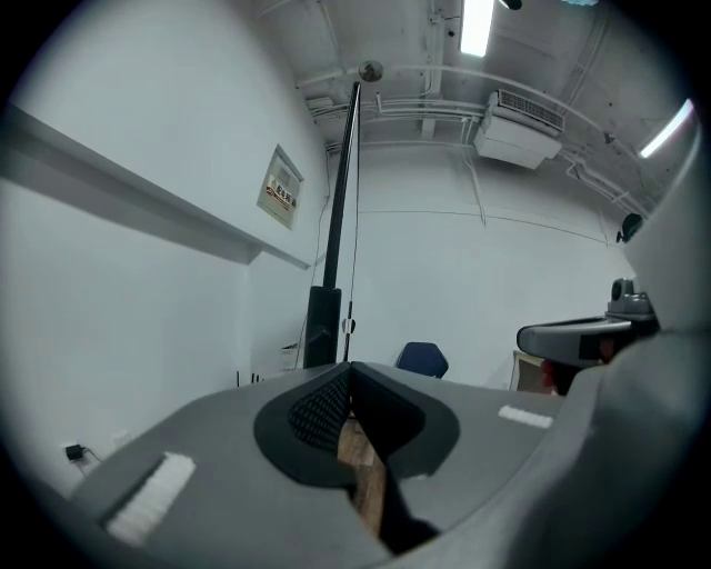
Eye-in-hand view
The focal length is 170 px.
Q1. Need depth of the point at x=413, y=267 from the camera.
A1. ~64.0 inches

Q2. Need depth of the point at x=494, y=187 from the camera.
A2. ~60.3 inches

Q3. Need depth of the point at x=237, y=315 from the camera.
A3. ~38.8 inches

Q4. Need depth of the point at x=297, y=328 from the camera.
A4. ~62.2 inches

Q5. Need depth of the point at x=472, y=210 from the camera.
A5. ~61.6 inches

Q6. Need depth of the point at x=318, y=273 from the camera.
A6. ~73.0 inches

